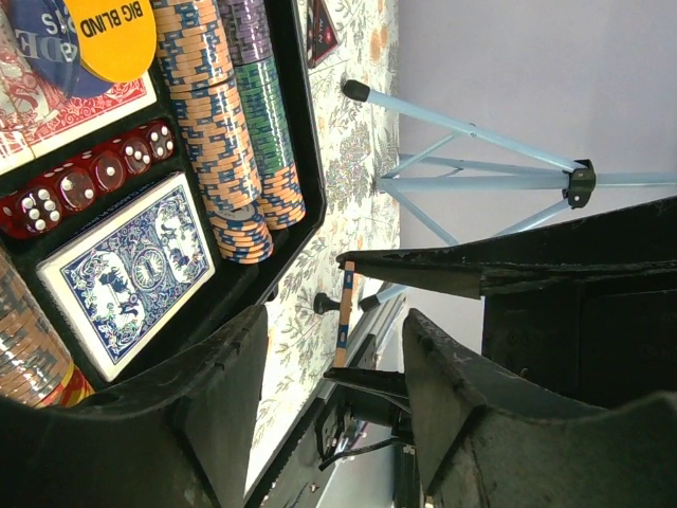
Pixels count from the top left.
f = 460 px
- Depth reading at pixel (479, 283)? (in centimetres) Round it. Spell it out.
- seventeen centimetres
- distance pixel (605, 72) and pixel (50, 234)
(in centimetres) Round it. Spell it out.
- sixty-nine centimetres
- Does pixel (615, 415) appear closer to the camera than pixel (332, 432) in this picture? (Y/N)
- Y
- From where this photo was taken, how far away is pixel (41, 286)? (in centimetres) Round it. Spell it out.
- seventeen centimetres
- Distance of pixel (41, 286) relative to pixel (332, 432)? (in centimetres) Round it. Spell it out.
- forty-four centimetres
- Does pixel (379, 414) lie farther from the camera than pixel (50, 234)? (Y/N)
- Y
